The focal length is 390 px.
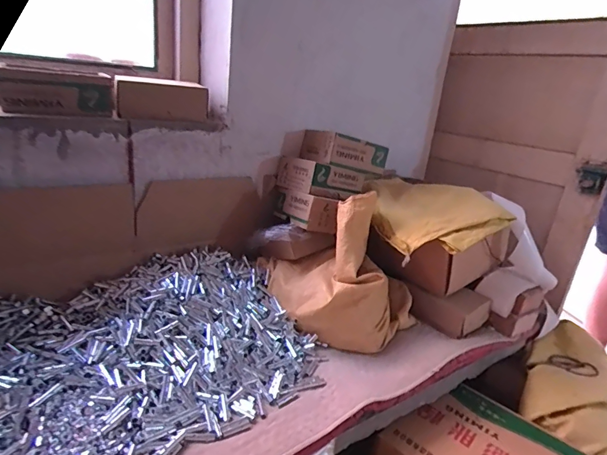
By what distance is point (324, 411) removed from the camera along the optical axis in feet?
2.11

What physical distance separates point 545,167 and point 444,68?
429 millimetres

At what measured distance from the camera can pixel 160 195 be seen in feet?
2.67

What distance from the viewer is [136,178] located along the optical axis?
76.8 cm

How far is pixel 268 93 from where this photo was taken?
3.012 ft

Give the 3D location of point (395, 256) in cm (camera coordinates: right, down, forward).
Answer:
(20.8, 6.5, 88.7)

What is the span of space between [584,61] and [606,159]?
10.29 inches

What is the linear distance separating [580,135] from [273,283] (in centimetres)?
90.8

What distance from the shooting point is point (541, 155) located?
1.13 metres

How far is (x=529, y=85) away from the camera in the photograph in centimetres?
112.5

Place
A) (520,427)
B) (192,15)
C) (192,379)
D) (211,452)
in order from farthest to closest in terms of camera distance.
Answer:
(192,15) → (520,427) → (192,379) → (211,452)

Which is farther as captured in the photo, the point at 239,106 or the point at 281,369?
the point at 239,106

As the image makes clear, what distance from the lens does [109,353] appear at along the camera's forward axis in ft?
2.11

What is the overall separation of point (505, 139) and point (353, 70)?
1.664ft

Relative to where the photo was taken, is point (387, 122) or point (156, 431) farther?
point (387, 122)

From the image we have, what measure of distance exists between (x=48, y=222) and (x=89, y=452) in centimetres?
39.5

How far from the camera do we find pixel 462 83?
4.021ft

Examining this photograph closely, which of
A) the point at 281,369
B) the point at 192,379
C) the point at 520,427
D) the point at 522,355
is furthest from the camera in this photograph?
the point at 522,355

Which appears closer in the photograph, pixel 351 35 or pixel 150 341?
pixel 150 341

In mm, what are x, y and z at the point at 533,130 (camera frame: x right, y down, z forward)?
(660, -280, 1129)

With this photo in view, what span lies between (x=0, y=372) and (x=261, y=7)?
82.4cm

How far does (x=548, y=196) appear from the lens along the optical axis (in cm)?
112.1

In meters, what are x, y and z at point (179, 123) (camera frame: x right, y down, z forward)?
(-0.251, -0.211, 0.779)
